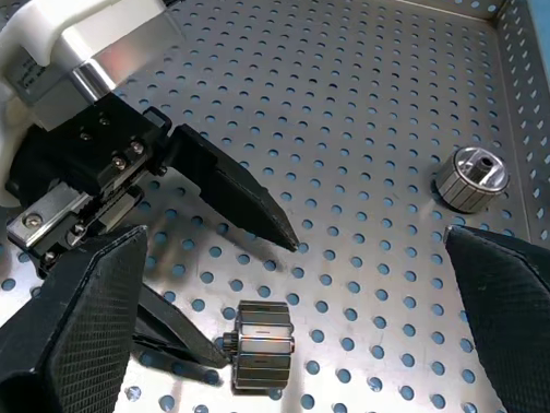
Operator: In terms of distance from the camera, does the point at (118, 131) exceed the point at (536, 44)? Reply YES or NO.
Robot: NO
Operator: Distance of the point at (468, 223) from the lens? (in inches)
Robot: The camera is 10.4 in from the point at (468, 223).
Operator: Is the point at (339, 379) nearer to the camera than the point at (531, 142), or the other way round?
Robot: I'd say the point at (339, 379).
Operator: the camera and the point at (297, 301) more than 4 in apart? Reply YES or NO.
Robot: YES
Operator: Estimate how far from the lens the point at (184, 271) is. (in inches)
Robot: Its depth is about 8.5 in.
